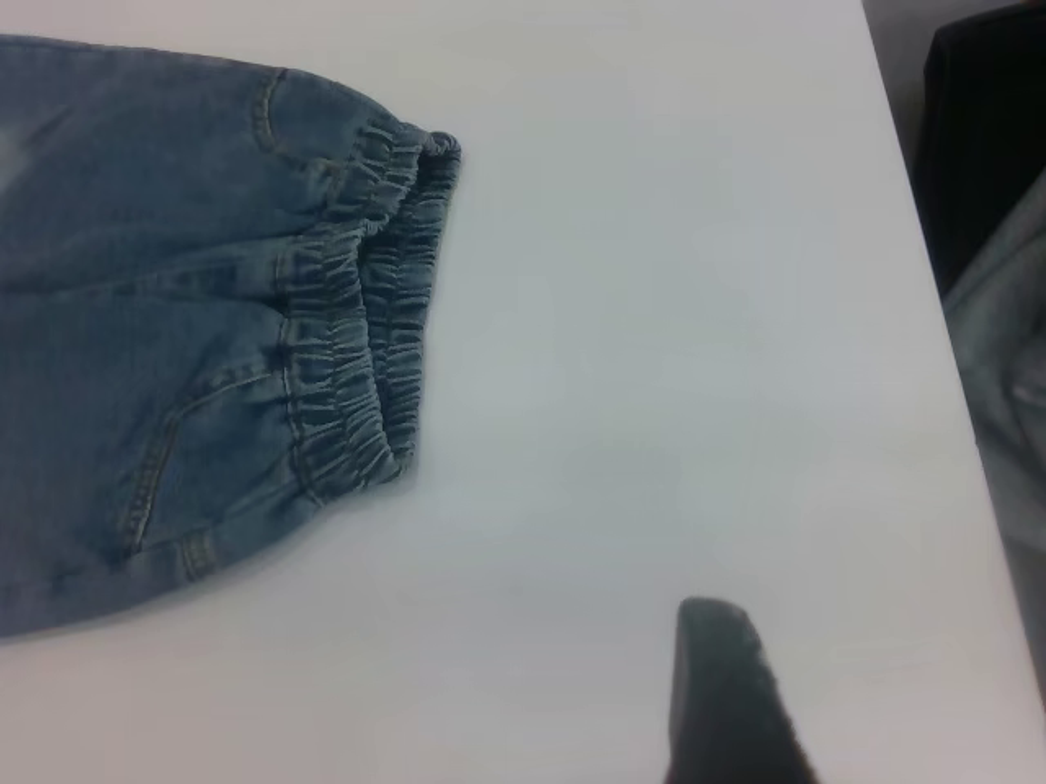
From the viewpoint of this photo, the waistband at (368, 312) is 50.1 centimeters away.
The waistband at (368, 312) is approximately 7.2 centimeters in width.
